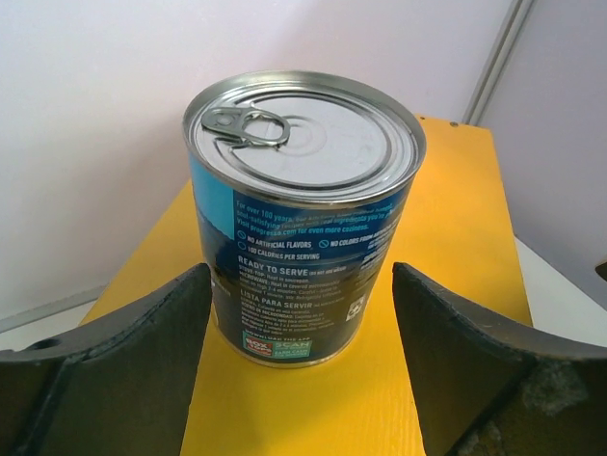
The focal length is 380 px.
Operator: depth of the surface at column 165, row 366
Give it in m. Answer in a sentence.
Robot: The camera depth at the surface at column 165, row 366 is 0.101 m.
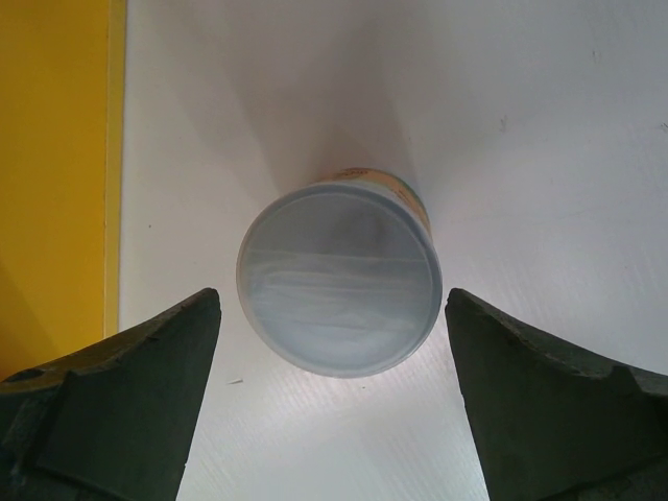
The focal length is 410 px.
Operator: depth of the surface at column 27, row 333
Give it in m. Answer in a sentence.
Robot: The camera depth at the surface at column 27, row 333 is 0.275 m.
